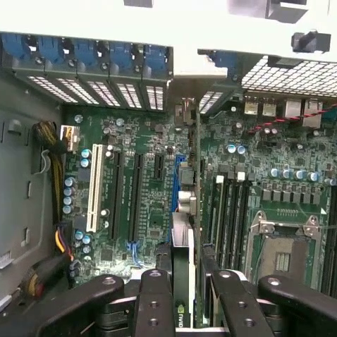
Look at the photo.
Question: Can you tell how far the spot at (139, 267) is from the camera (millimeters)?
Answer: 282 millimeters

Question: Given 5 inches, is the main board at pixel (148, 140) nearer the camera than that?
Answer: no

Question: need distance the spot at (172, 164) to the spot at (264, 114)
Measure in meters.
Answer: 0.103 meters

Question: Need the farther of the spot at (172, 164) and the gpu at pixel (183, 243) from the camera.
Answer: the spot at (172, 164)

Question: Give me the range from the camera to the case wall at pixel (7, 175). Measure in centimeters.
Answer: 19.2 centimeters

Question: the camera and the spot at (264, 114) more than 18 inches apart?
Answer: no

